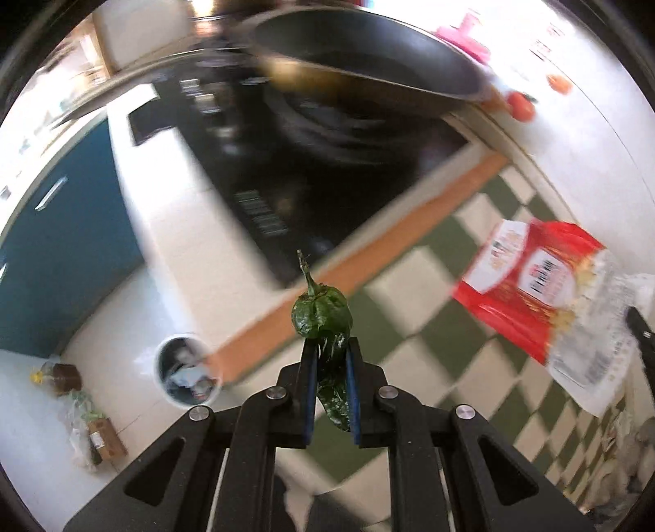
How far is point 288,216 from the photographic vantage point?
0.29 meters

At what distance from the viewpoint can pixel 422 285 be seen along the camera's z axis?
0.914 ft

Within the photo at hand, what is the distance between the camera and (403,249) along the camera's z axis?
291mm

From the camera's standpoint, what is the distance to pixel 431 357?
0.25m

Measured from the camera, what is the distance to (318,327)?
0.11 meters

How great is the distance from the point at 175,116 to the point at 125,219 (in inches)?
24.70

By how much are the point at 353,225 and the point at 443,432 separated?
25.7 centimetres

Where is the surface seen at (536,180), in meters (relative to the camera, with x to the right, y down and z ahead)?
(0.401, -0.197, 0.344)

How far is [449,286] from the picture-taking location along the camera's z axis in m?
0.28

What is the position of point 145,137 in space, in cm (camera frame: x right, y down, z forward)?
(-34.6, -26.5, 31.4)

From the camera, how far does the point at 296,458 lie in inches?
8.35

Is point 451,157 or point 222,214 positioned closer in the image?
point 222,214

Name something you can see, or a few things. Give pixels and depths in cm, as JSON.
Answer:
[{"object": "dark pan", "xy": [369, 70], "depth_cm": 32.2}, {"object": "dark green wilted pepper", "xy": [324, 317], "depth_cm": 11.5}, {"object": "black stovetop", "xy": [295, 172], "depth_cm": 30.9}, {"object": "round bin", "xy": [188, 375], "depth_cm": 73.8}]

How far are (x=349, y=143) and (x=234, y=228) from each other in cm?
19.8

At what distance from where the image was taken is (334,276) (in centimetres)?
27.0

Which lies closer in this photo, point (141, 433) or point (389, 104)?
point (389, 104)

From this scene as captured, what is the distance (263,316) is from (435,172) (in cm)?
31.6

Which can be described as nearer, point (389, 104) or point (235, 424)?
point (235, 424)
